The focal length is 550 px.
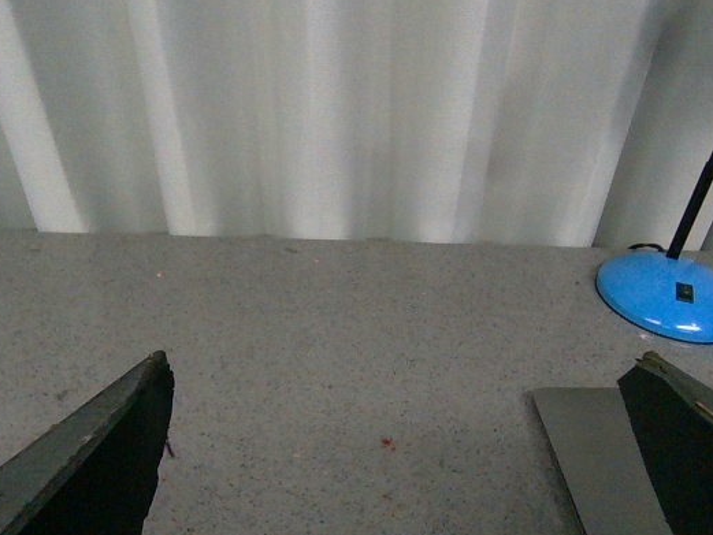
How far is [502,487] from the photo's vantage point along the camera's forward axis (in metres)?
0.37

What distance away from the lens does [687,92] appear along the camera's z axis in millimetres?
567

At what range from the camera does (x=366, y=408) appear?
424mm

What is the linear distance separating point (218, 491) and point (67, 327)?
235mm

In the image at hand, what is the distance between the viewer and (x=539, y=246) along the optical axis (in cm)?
65.0

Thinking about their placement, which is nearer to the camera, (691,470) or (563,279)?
(691,470)

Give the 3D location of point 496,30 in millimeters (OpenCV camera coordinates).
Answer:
(131, -221, 506)

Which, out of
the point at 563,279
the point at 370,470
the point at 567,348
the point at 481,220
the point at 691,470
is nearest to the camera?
the point at 691,470

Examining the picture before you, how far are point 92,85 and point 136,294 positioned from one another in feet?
0.75

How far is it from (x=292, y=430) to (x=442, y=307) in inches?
8.14

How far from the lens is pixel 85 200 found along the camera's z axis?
621 mm

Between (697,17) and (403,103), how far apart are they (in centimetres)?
29.4

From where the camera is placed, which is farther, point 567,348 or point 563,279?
point 563,279

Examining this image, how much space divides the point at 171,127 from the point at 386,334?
1.001 feet

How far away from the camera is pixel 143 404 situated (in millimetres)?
84

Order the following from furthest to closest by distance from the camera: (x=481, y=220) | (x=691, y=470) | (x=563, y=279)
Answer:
(x=481, y=220) > (x=563, y=279) > (x=691, y=470)

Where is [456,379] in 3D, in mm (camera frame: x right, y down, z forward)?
(83, 93, 455)

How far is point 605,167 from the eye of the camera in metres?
0.59

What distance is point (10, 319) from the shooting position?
49.7 centimetres

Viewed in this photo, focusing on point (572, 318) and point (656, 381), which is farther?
point (572, 318)

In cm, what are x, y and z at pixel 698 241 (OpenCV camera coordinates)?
(41.7, -3.2, 66.3)

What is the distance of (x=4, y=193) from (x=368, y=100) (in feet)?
1.46

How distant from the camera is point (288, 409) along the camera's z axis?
419 mm
